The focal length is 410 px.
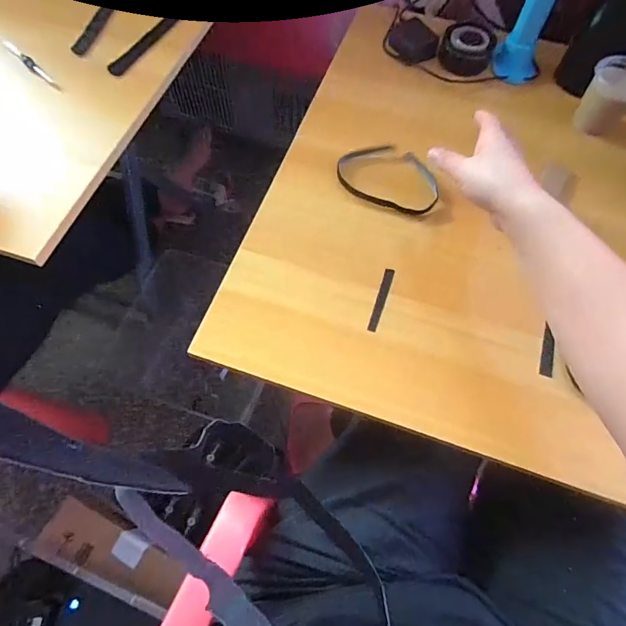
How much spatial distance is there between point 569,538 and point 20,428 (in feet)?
1.48

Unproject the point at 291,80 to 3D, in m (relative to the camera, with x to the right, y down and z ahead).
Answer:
(-0.053, -0.584, 1.022)

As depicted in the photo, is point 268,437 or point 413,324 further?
point 268,437

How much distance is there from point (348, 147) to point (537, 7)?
0.34 metres

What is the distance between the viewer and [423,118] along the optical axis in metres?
0.57

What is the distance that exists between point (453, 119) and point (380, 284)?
1.034 feet

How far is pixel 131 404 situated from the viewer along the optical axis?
0.85 meters

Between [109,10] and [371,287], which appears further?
[109,10]

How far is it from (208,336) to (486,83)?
54.5 centimetres

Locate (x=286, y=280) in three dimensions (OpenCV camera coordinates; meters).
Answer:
(-0.028, -0.034, 0.425)

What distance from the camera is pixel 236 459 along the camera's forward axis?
672mm

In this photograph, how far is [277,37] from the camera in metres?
0.98

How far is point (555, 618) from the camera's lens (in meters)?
0.36

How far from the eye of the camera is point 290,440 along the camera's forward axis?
767 mm

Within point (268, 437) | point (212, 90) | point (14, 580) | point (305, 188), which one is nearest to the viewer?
point (305, 188)

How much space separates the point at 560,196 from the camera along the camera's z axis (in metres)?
0.49

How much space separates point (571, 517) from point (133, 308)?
805 mm

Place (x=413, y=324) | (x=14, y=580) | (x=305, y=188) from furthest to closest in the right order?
(x=14, y=580), (x=305, y=188), (x=413, y=324)

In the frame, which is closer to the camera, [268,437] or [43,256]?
[43,256]

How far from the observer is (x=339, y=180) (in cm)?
48.1

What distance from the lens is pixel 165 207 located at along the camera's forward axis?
0.99 meters

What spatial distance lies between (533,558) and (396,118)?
540mm

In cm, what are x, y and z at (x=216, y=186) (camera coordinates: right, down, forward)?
(-26.9, -35.2, 113.5)
